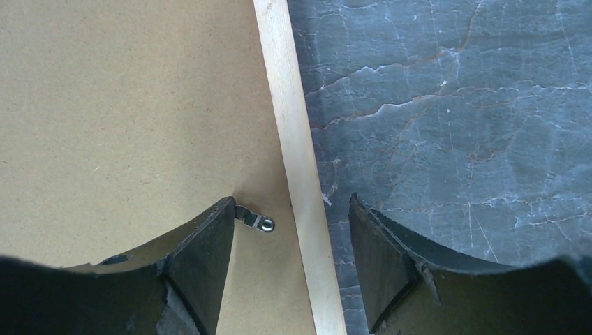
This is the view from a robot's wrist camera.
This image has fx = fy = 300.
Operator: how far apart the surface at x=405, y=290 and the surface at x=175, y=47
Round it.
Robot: I'd say 0.15m.
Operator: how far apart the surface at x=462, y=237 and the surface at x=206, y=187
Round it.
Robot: I'd say 0.14m.
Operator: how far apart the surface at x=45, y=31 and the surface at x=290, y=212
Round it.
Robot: I'd say 0.16m.
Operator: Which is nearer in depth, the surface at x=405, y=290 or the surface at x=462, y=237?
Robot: The nearer one is the surface at x=405, y=290.
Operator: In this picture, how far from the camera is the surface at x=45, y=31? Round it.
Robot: Approximately 0.16m.
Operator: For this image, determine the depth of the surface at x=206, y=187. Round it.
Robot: Close to 0.16m.
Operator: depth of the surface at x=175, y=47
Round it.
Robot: I'd say 0.15m.
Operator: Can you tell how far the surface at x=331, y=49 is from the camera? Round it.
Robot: Roughly 0.16m from the viewpoint.
